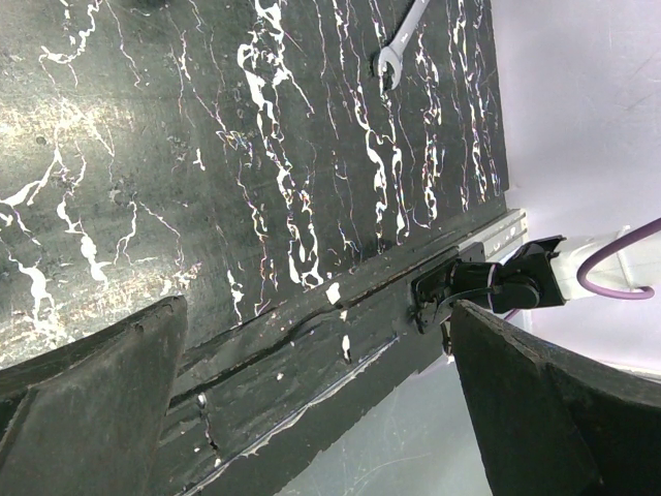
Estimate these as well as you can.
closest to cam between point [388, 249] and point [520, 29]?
point [388, 249]

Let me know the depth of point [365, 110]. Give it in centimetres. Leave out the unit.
47.6

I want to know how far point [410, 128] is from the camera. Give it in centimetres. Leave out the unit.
54.4

